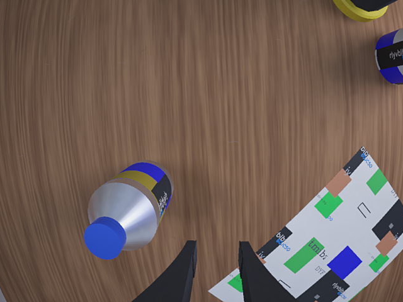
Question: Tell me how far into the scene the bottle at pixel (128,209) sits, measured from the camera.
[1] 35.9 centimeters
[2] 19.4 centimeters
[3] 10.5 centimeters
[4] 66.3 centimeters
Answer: 2

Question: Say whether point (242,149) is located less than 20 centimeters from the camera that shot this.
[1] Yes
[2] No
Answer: 2

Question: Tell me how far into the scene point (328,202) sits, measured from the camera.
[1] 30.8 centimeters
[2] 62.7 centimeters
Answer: 1

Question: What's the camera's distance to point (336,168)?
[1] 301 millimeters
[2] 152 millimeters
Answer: 1

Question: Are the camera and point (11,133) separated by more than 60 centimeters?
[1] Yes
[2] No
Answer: 2

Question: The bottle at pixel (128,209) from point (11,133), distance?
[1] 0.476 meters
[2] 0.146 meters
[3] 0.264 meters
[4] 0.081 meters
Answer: 3

